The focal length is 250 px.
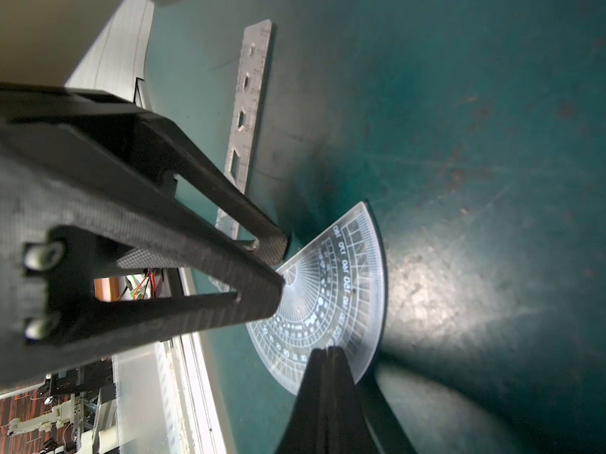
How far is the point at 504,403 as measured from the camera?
63mm

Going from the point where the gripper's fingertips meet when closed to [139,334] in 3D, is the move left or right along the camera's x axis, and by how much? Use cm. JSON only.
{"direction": "left", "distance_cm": 5.8}

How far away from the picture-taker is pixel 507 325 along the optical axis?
6.3cm

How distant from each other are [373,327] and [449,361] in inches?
0.97

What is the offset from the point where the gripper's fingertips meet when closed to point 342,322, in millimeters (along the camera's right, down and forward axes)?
(7, -15, 5)

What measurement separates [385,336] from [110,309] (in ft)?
0.290

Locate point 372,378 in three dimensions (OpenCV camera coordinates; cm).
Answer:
(2.5, 5.0, 9.0)

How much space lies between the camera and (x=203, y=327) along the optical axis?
0.275ft

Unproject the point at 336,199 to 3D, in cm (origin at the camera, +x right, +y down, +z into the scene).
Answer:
(1.4, -1.1, 10.4)

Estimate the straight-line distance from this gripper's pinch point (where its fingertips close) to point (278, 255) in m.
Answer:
0.052

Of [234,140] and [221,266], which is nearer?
[221,266]

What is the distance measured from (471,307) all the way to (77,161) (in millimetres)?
103

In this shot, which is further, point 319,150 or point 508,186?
point 319,150

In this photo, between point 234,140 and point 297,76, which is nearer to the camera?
point 297,76

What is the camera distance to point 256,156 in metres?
0.150

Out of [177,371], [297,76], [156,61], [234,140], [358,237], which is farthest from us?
[156,61]

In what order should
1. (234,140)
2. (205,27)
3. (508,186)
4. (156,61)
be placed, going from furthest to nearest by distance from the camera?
1. (156,61)
2. (205,27)
3. (234,140)
4. (508,186)

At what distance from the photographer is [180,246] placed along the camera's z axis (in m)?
0.070

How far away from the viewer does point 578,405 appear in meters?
0.053

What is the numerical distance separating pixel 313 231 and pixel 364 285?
0.033 metres

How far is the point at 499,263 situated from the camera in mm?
64

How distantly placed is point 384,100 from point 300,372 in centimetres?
11.2

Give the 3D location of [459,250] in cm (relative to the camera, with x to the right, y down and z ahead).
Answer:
(4.5, 0.6, 7.0)

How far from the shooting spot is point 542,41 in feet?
0.187

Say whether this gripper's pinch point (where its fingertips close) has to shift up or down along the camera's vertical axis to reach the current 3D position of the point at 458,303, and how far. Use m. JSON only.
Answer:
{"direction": "up", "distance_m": 0.030}

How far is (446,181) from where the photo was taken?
72mm
